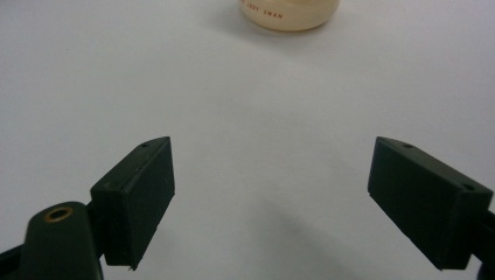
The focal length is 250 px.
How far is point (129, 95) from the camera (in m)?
0.20
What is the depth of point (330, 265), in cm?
12.9
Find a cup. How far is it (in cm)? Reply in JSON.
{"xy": [291, 15], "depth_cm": 22.7}
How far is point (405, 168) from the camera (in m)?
0.08
